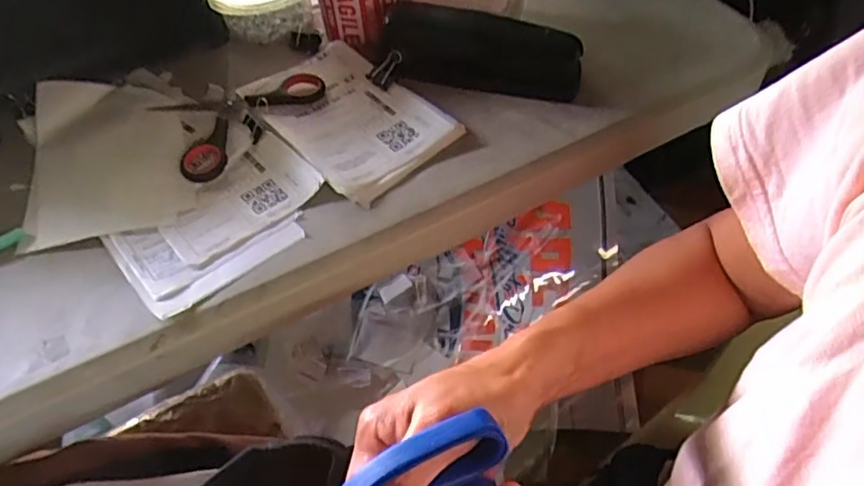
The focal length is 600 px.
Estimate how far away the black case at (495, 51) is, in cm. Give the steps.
Edges: (381, 36), (581, 66)
Real size across the line of sight ≈ 15.6 cm
Size in the image = √((581 - 381)² + (66 - 36)²) = 202 px
Distance from the camera = focal length · real size / size in the image = 600 · 15.6 / 202 = 46.3 cm
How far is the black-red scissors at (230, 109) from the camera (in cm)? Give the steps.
Edges: (149, 111), (313, 75)
Real size across the line of sight ≈ 12.7 cm
Size in the image = √((313 - 149)² + (111 - 75)²) = 168 px
Distance from the camera = focal length · real size / size in the image = 600 · 12.7 / 168 = 45.4 cm
